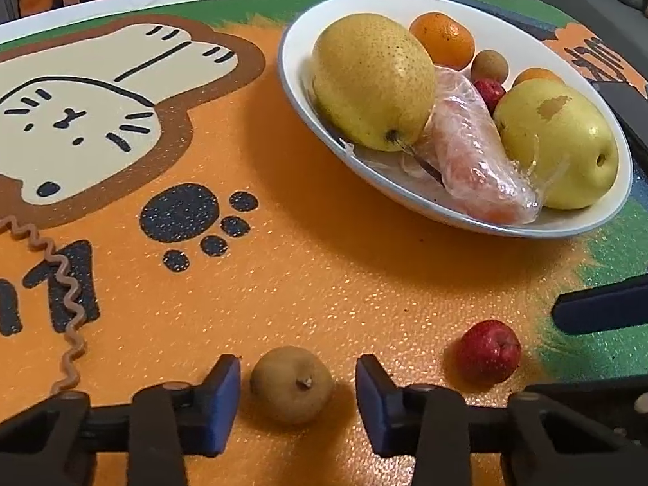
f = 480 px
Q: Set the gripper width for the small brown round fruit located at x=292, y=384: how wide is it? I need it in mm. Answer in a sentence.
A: For the small brown round fruit located at x=292, y=384, the width is 27mm.
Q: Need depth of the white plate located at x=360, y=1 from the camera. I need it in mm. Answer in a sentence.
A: The estimated depth of the white plate located at x=360, y=1 from the camera is 276mm.
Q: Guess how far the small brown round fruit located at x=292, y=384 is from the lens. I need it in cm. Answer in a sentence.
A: Looking through the camera, the small brown round fruit located at x=292, y=384 is about 15.2cm away.
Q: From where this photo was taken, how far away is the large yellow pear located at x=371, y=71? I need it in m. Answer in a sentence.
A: The distance between the lens and the large yellow pear located at x=371, y=71 is 0.198m.
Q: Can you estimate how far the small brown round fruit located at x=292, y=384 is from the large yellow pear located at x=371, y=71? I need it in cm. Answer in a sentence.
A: The large yellow pear located at x=371, y=71 and the small brown round fruit located at x=292, y=384 sit about 13.5cm from each other.
